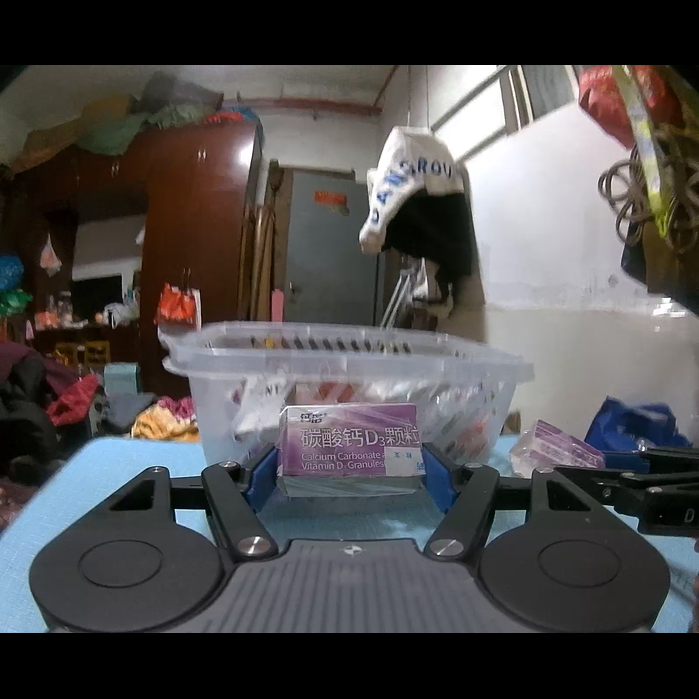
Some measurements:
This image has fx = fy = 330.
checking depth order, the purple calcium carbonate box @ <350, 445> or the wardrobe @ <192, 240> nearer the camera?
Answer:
purple calcium carbonate box
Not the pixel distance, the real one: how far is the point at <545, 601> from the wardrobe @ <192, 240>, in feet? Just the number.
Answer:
8.3
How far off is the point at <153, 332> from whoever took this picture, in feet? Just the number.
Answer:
6.9
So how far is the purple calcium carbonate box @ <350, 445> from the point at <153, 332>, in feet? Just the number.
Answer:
8.1
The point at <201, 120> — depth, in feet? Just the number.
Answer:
5.9
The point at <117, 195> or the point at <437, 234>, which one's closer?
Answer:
point at <437, 234>
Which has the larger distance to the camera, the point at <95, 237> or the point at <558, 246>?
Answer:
point at <95, 237>
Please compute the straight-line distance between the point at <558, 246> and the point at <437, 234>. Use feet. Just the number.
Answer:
1.7
